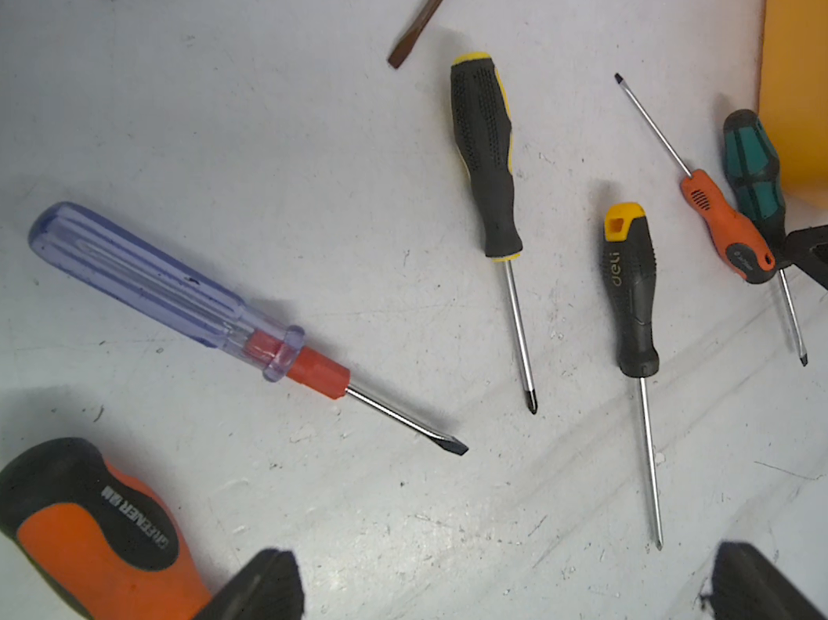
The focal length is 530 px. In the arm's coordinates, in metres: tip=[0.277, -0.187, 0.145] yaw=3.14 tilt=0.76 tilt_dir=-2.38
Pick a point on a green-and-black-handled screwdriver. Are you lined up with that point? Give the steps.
Green-and-black-handled screwdriver: at (749, 171)
Where the gripper would land if lowered straight down: (296, 416)
Offset right in the picture ≈ 0.261 m
Offset up in the picture ≈ 0.111 m
Picture right, in the arm's axes = (cos(yaw), sin(yaw)) = (cos(3.14), sin(3.14)) = (-1.000, 0.002)
Picture up, in the arm's axes = (-sin(yaw), cos(yaw)) = (-0.002, -1.000)
Move = offset right × picture right + offset up × picture up = 0.261 × (-1.000, 0.002) + 0.111 × (-0.002, -1.000) = (-0.261, -0.110) m
Target = tip + move = (0.277, -0.187) + (-0.261, -0.110) = (0.016, -0.297) m
Distance to move = √((-0.261)² + (-0.110)²) = 0.283 m
Lined up (within 0.02 m)? 0.283 ≥ 0.02, so no
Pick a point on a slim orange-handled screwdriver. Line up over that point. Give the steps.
Slim orange-handled screwdriver: at (727, 234)
Where the gripper would land if lowered straight down: (296, 416)
Offset right in the picture ≈ 0.247 m
Offset up in the picture ≈ 0.075 m
Picture right, in the arm's axes = (cos(yaw), sin(yaw)) = (cos(3.14), sin(3.14)) = (-1.000, 0.002)
Picture up, in the arm's axes = (-sin(yaw), cos(yaw)) = (-0.002, -1.000)
Move = offset right × picture right + offset up × picture up = 0.247 × (-1.000, 0.002) + 0.075 × (-0.002, -1.000) = (-0.247, -0.075) m
Target = tip + move = (0.277, -0.187) + (-0.247, -0.075) = (0.030, -0.262) m
Distance to move = √((-0.247)² + (-0.075)²) = 0.258 m
Already lined up (within 0.02 m)? 0.258 ≥ 0.02, so no
